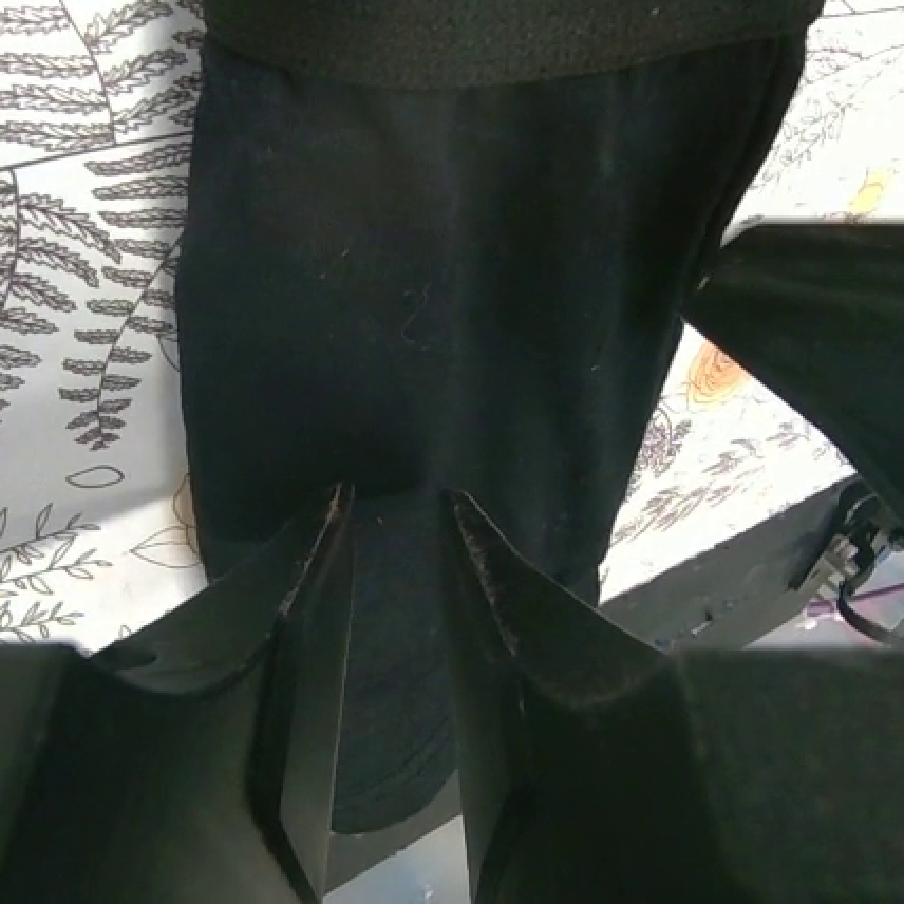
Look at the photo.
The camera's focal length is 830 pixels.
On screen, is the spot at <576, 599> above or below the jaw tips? below
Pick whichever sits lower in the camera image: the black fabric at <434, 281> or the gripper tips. the gripper tips
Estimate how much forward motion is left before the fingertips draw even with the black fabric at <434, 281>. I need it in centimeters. 1.7
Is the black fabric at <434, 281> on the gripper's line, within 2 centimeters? no
